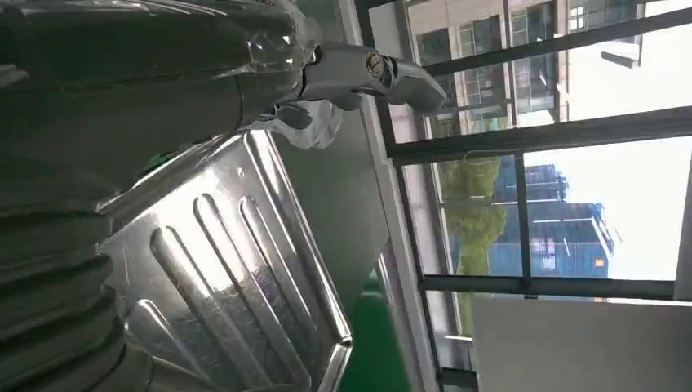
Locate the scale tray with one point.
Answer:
[237,278]

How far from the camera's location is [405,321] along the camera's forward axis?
2.29m

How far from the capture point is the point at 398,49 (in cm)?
207.1
